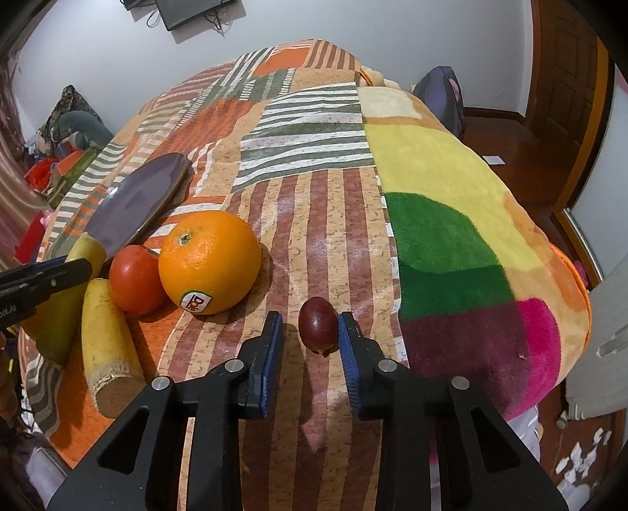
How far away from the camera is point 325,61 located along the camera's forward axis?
1.383ft

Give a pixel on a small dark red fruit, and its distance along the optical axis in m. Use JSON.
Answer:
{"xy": [317, 329], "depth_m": 0.107}

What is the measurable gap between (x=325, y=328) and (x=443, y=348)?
5.7cm

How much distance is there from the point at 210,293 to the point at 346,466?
0.340 feet

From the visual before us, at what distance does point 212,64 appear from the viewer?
94.7 cm

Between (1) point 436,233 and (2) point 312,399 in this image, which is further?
(1) point 436,233

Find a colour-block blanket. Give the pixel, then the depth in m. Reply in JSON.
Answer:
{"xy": [453, 235], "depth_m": 0.137}

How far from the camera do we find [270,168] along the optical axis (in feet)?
0.673

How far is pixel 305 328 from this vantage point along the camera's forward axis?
0.109m

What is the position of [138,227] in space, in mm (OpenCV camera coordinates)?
(-152, -26, 171)

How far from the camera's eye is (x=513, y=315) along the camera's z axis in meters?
0.098

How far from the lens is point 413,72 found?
3.473 feet

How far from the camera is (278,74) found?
15.00 inches

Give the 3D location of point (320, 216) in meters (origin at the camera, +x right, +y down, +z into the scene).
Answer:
(0.004, -0.024, 0.152)

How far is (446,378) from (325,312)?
6.6cm

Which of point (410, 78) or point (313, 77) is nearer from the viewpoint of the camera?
point (313, 77)

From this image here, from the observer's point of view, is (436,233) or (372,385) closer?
(372,385)

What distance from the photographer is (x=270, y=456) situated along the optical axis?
0.253ft

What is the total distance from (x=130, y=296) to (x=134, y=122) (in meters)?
0.625
